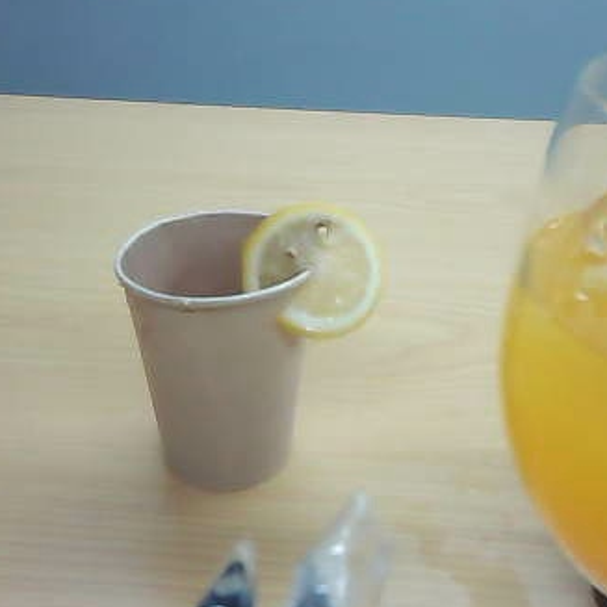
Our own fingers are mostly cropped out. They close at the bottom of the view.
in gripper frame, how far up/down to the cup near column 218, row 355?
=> The gripper's vertical error to the cup near column 218, row 355, expressed in its own frame, is 9.3 cm down.
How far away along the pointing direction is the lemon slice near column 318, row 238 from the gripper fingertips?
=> 20.8 cm ahead.
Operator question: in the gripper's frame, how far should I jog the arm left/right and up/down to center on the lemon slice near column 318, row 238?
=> Shift 0.5 cm to the left and 6.3 cm down.
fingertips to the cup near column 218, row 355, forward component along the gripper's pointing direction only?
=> Around 17.7 cm forward.
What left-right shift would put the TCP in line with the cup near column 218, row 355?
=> Looks like 3.9 cm to the left.
